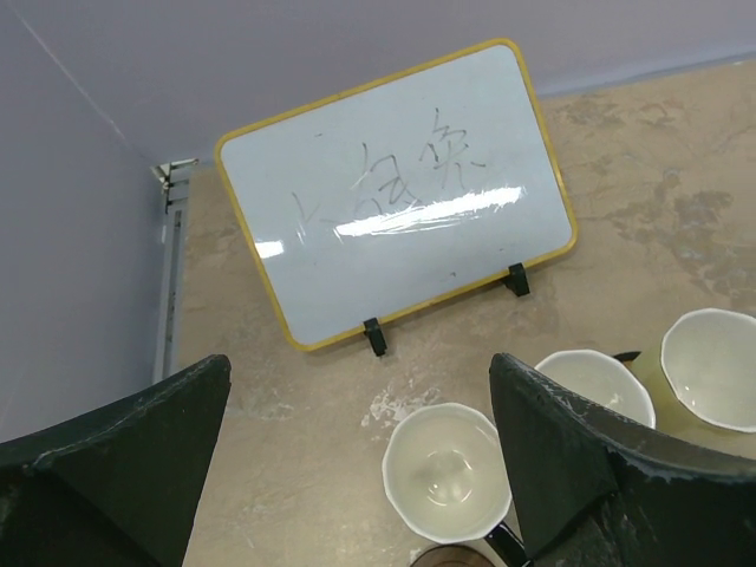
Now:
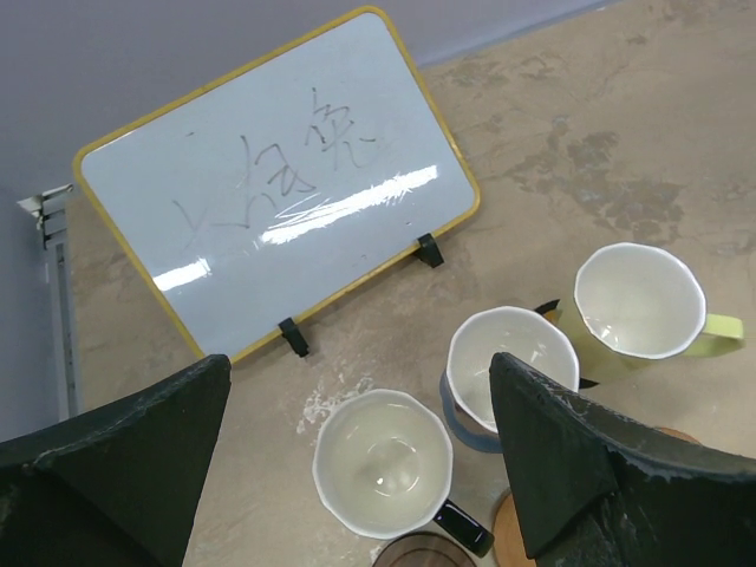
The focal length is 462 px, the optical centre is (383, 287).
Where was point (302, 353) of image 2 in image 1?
[379, 353]
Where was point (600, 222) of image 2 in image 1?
[697, 282]
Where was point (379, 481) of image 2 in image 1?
[434, 487]
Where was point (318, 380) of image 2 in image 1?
[389, 381]
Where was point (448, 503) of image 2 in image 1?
[502, 525]
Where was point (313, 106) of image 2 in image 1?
[433, 126]
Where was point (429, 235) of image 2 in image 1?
[520, 265]
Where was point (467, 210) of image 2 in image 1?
[561, 247]
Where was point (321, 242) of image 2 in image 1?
[417, 253]
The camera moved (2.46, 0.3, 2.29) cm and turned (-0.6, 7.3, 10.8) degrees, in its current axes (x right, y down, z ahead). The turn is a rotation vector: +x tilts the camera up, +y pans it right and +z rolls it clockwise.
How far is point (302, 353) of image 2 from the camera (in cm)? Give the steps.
Match in image 1: (379, 353)
Lens distortion: small
Corrected for the turn = (379, 353) rotated by (0.6, -7.3, -10.8) degrees = (332, 354)
Shift in x = 332 - 302 = 30 px
Pixels from centre = 332 - 383 = -51 px
Depth = (focal length * move right - pixels from centre * move ahead) / shift = (462 * 2.46 - (-51) * 2.29) / 30 = (1136.52 - (-116.79)) / 30 = 1253.31 / 30 = 41.8 cm
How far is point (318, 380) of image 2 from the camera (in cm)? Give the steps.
Match in image 1: (389, 381)
Lens distortion: small
Corrected for the turn = (389, 381) rotated by (0.6, -7.3, -10.8) degrees = (347, 379)
Shift in x = 347 - 318 = 29 px
Pixels from centre = 347 - 383 = -36 px
Depth = (focal length * move right - pixels from centre * move ahead) / shift = (462 * 2.46 - (-36) * 2.29) / 29 = (1136.52 - (-82.44)) / 29 = 1218.96 / 29 = 42.0 cm
